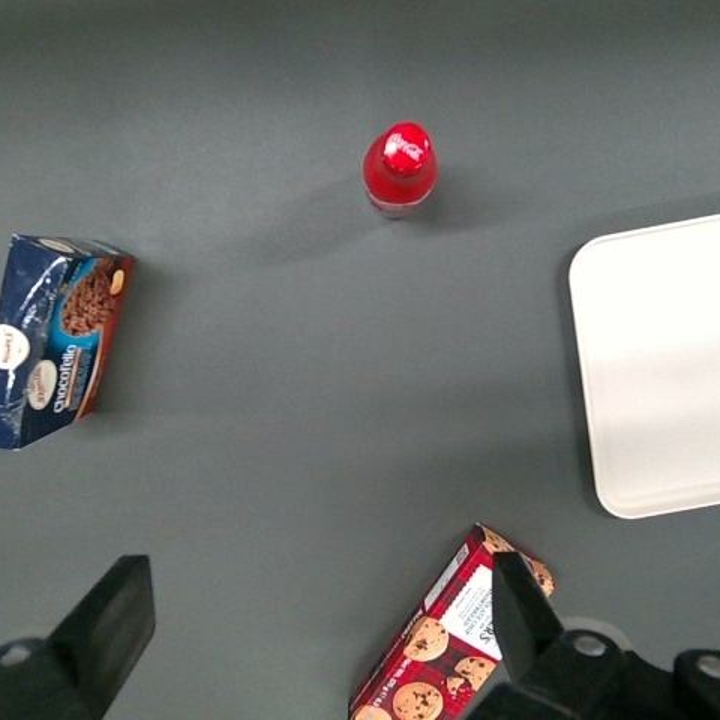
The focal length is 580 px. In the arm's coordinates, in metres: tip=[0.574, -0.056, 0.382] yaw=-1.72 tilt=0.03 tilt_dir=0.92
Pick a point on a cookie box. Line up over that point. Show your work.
Cookie box: pixel (48, 344)
Where the gripper would land: (352, 367)
Error right in the picture ≈ -0.198 m
Error up in the picture ≈ 0.035 m
Picture right, in the arm's axes = (cos(yaw), sin(yaw)) = (cos(-1.72), sin(-1.72)) = (-0.149, -0.989)
Picture up, in the arm's axes = (-sin(yaw), cos(yaw)) = (0.989, -0.149)
Move = error right × picture right + error up × picture up = -0.198 × (-0.149, -0.989) + 0.035 × (0.989, -0.149) = (0.064, 0.191) m
Goal = tip + move = (0.574, -0.056) + (0.064, 0.191) = (0.638, 0.135) m
Length of the move = √(0.064² + 0.191²) = 0.201 m
Lined up already (within 0.02 m)? 0.201 ≥ 0.02, so no
